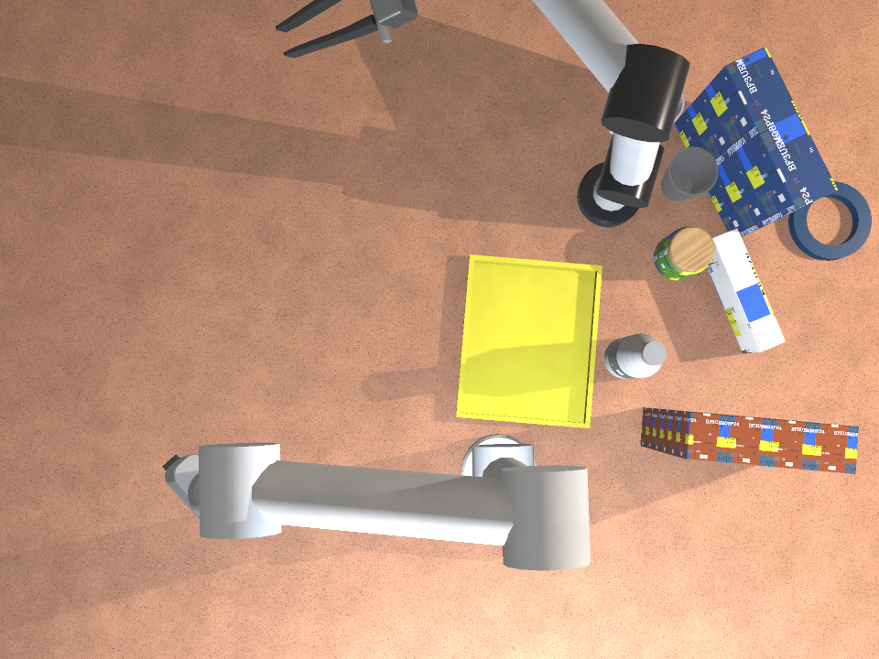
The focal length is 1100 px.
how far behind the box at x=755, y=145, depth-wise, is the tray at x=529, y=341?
0.25 meters.
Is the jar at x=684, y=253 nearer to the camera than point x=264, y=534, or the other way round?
Point x=264, y=534.
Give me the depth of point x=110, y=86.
1.64 meters.
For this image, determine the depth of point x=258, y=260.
1.62 meters.
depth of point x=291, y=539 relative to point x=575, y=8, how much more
0.49 meters.
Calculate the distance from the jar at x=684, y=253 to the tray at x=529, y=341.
0.26 meters.
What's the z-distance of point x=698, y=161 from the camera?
1.56 meters.
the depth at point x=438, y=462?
1.61 meters.
